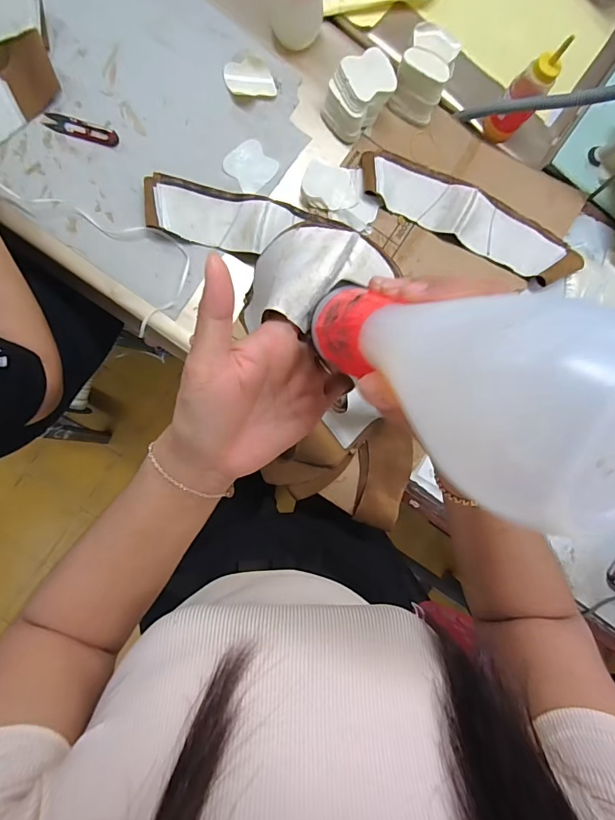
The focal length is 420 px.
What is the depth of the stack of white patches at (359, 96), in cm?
58.5
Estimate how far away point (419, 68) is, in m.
0.55
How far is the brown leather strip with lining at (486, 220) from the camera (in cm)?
60.9
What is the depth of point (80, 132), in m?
0.57
